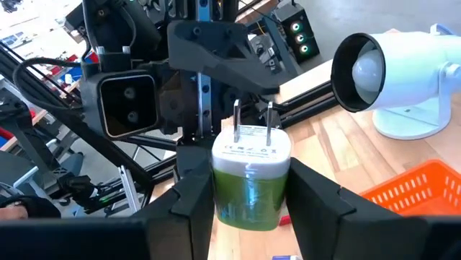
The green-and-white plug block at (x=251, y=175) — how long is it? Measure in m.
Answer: 0.042
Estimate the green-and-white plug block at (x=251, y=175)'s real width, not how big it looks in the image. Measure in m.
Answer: 0.027
